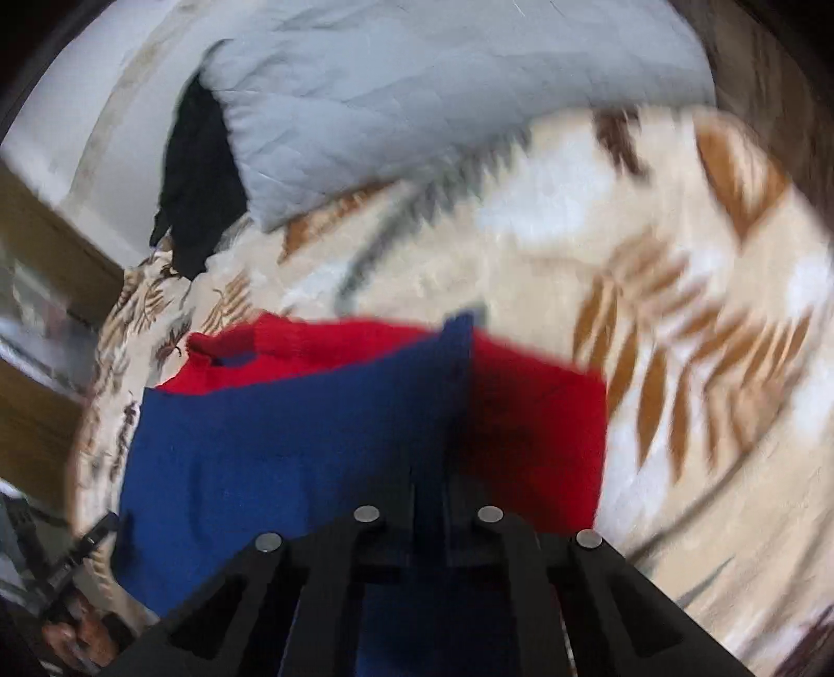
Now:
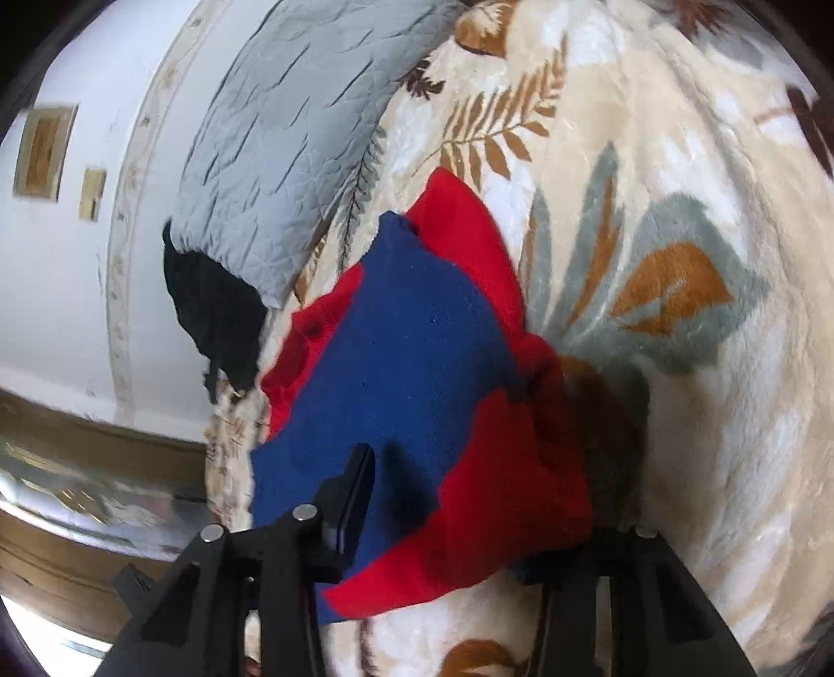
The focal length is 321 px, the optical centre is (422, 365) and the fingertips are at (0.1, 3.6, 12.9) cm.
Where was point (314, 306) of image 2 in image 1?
[290, 326]
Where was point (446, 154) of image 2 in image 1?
[598, 299]
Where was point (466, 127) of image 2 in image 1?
[644, 289]
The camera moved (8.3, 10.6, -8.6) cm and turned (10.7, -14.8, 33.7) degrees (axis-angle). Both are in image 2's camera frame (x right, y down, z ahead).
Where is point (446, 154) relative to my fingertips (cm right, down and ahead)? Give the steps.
In image 1: (598, 299)
Lens distortion: noticeable, but triangulation still works here
Corrected for the turn = (598, 299) rotated by (-10.7, 14.8, -33.7) degrees = (645, 230)
Shift in x = 645 − 446 = 199 px
Pixels from centre = 645 − 422 = 223 px
Depth = (focal length × move right − pixels from centre × move ahead) ÷ shift = (321 × 8.3 − 223 × (-8.6)) ÷ 199 = (2664.3 − (-1917.8)) ÷ 199 = 4582.1 ÷ 199 = 23.0 cm
Right of the camera ≈ 2.1 cm
Down from the camera ≈ -17.9 cm
From the fingertips = (right, down, depth) − fingertips = (2.1, -17.9, 23.0) − (0.1, 3.6, 12.9) = (2.0, -21.5, 10.1) cm
Is that point where the fingertips would close? no
